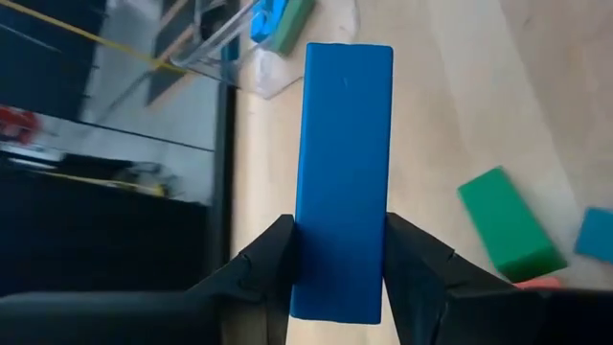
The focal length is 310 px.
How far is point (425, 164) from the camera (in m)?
0.224
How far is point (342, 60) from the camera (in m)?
0.100
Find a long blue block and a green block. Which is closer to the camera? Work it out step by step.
Long blue block: at (342, 164), depth ≈ 9.6 cm
Green block: at (507, 225), depth ≈ 16.8 cm
Compare the depths: 9.6 < 16.8
Answer: long blue block
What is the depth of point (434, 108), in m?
0.229
